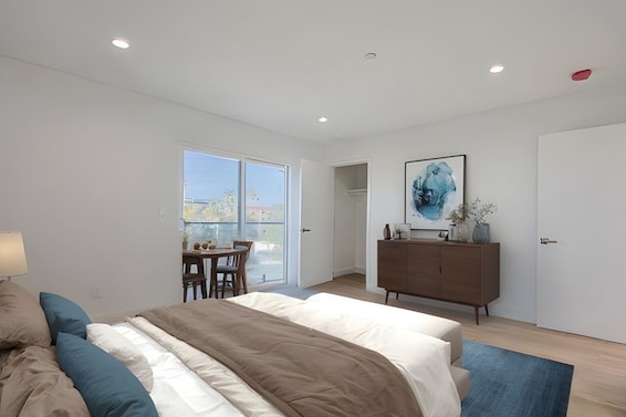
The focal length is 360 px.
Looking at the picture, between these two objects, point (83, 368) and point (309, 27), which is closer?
point (83, 368)

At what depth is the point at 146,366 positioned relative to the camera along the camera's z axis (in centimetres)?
153

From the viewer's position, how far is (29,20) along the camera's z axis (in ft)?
8.33

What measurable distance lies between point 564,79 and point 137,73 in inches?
153

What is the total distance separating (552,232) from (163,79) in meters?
4.13

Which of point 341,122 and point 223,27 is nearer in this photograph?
point 223,27

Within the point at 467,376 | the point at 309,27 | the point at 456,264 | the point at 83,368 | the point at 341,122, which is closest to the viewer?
the point at 83,368

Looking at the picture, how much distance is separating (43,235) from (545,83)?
4804 millimetres

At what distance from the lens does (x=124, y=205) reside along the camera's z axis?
3.77 meters

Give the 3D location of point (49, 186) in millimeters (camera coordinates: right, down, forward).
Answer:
(-2391, -201, 3333)

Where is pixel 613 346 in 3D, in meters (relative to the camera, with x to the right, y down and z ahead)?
(2.70, 1.24, 3.17)

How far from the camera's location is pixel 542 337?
3393 millimetres

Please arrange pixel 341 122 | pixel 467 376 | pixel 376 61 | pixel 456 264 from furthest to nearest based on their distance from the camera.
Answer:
pixel 341 122, pixel 456 264, pixel 376 61, pixel 467 376

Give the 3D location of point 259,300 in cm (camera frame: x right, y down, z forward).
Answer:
(-39, 67, 264)

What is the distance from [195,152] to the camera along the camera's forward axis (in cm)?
448

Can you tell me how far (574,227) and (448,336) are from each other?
7.14 feet

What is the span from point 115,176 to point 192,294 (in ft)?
5.82

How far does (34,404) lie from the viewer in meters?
1.14

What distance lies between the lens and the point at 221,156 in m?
4.74

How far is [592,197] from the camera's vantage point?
11.1 feet

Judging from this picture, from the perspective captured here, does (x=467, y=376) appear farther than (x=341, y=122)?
No

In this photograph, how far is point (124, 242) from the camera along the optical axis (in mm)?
3764

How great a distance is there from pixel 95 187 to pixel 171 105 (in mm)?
1232
